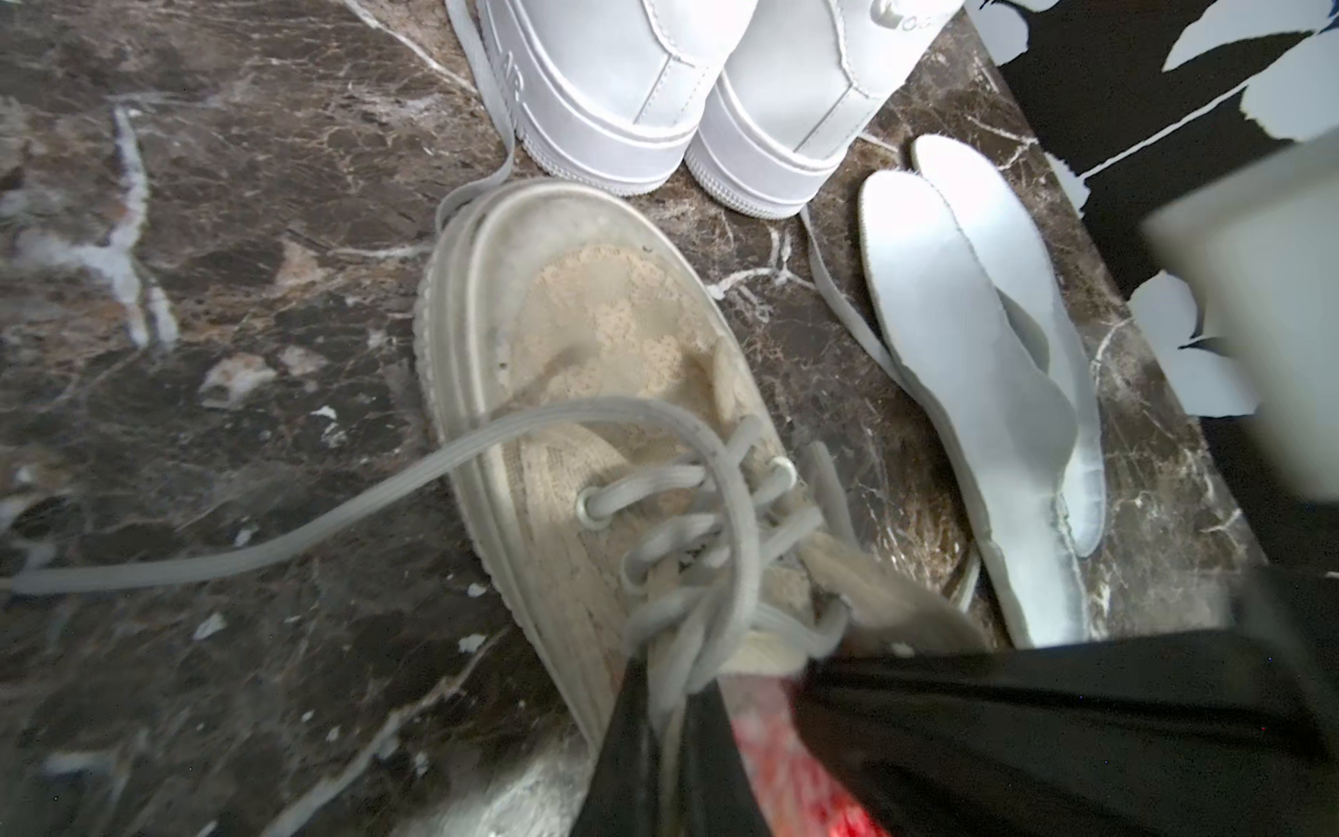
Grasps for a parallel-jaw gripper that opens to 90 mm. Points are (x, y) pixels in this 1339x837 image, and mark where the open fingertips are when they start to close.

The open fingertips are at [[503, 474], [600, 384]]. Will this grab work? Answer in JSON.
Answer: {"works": false, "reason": "misses"}

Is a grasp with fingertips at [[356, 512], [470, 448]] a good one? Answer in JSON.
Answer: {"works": true}

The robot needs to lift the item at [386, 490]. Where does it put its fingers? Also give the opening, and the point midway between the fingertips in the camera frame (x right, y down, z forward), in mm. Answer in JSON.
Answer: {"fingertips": [[375, 395], [440, 577]], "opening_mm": 51, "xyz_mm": [-70, 20, 131]}

